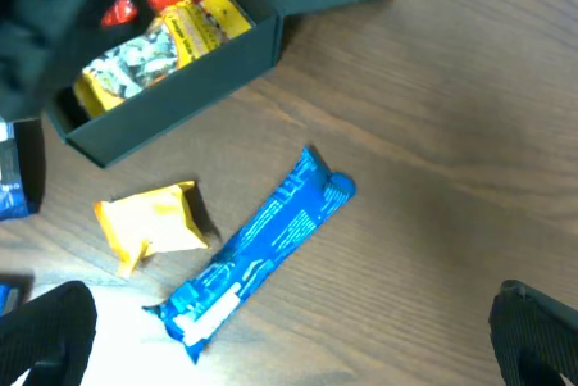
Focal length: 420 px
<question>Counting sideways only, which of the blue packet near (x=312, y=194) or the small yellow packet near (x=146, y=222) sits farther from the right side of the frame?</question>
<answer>the small yellow packet</answer>
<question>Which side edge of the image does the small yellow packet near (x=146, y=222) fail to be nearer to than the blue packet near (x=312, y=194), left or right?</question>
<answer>right</answer>
